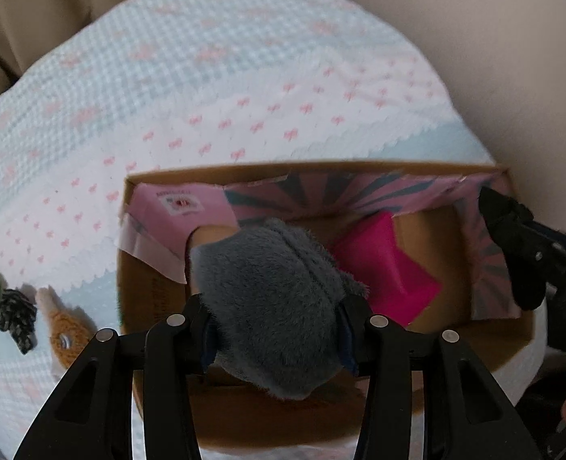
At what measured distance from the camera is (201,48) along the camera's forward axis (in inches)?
10.77

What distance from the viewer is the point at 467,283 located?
220mm

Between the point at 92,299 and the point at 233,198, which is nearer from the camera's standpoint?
the point at 233,198

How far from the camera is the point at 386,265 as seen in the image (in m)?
0.184

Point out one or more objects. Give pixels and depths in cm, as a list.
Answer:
- open cardboard box [318, 167]: 14.8 cm
- light blue checked cloth [157, 85]: 26.0 cm

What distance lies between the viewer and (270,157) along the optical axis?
0.248 m

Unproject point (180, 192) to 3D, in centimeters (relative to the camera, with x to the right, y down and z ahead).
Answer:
(-6.6, -2.4, 15.0)

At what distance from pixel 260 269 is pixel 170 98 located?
27.5 centimetres

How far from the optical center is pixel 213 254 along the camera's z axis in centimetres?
9.4

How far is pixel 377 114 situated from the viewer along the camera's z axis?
0.870 feet

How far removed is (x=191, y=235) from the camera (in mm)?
211

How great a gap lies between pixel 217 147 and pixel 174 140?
0.172 ft

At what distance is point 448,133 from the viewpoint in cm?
27.5

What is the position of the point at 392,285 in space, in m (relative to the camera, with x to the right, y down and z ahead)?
(0.086, 0.045, 0.181)

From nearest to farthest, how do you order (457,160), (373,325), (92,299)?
(373,325) → (92,299) → (457,160)

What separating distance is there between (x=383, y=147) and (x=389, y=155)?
1.1cm

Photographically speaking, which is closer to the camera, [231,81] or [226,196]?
[226,196]

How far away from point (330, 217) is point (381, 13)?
63.4cm
